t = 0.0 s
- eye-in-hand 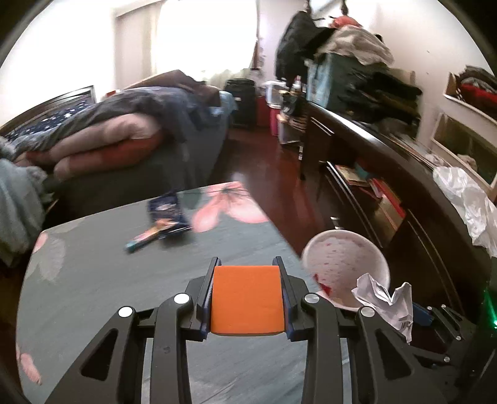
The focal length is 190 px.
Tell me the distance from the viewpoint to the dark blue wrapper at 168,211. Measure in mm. 345mm
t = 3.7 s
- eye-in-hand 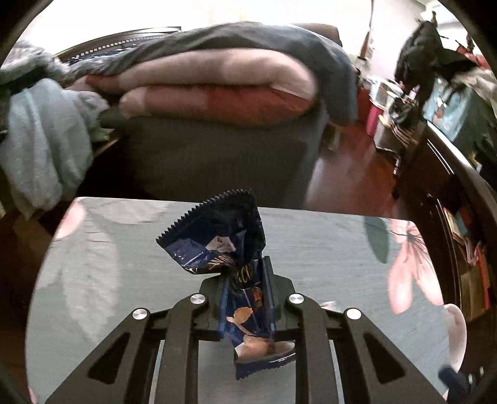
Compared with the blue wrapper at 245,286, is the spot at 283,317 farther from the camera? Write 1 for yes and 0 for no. 0
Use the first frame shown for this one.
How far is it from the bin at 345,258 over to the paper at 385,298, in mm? 363mm
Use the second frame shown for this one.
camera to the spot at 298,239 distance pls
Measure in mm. 201mm
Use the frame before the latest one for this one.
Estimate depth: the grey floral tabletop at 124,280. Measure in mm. 231mm
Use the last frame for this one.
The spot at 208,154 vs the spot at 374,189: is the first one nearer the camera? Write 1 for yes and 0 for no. 1
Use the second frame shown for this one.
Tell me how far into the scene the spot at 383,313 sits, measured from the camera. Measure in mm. 144mm
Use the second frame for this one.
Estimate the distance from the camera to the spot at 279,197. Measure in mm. 440mm
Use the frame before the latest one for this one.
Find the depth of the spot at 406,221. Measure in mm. 363mm
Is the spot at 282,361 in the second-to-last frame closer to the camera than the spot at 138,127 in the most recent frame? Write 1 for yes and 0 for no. 1
